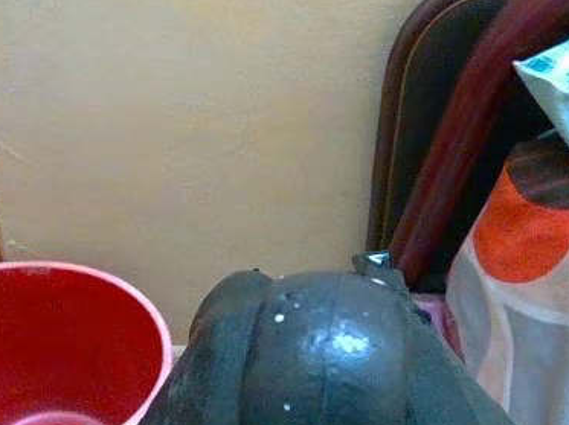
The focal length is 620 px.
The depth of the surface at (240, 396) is 6.0 cm.
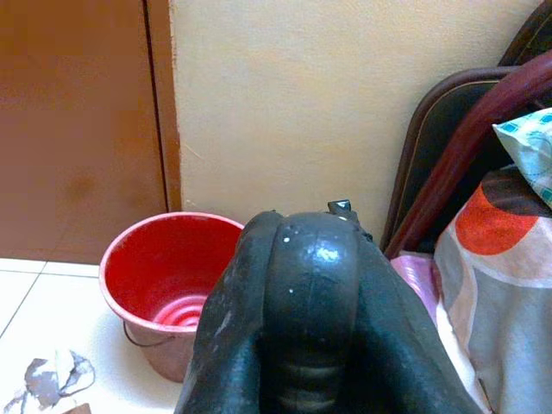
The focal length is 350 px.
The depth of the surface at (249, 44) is 56.1 cm.
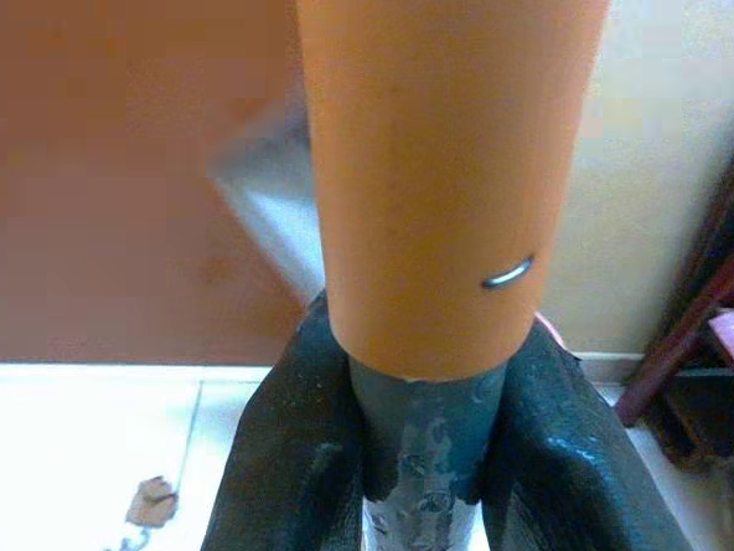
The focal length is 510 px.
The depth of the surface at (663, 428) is 94.8 cm.
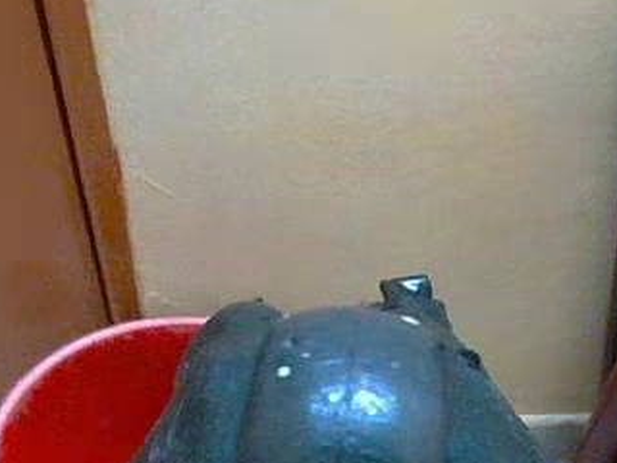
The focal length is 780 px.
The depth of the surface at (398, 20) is 61.0 cm.
